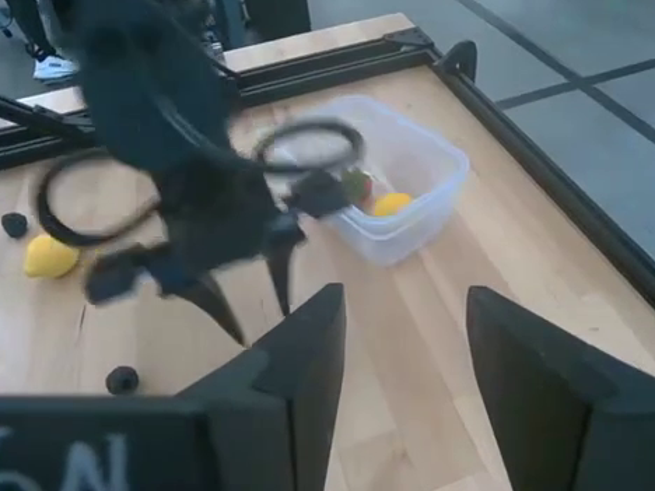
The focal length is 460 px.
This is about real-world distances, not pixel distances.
How far would I have to move to get from the spot at 613,375 to the spot at 399,249 in a straight line? No need to be exact.
0.36 metres.
camera to the spot at 255,369 distance pls
No need to be exact.
0.07 metres.
Could you tell me how far apart the spot at 252,277 and the spot at 409,144 really are? No need to be exact.
0.22 metres.
